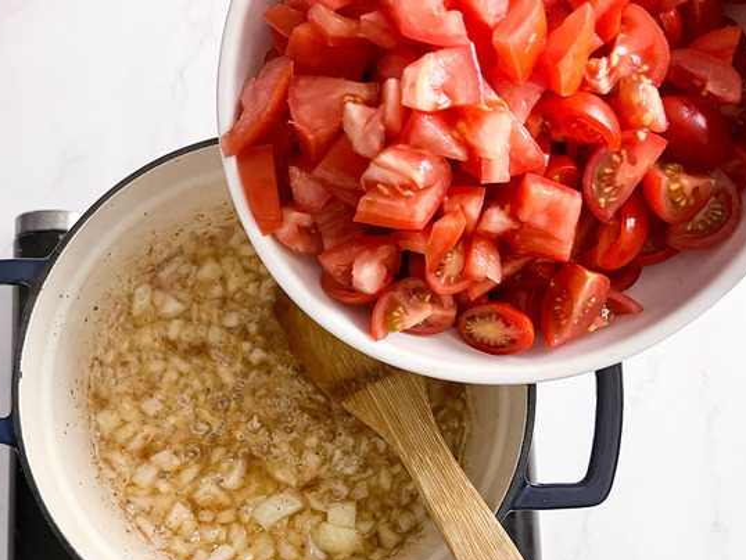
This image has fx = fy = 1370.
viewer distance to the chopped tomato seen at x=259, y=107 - 50 cm
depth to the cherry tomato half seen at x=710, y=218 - 49 cm
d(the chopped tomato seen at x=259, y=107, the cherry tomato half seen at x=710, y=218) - 17 cm
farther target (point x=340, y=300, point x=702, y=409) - point x=702, y=409
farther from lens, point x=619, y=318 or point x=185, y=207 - point x=185, y=207
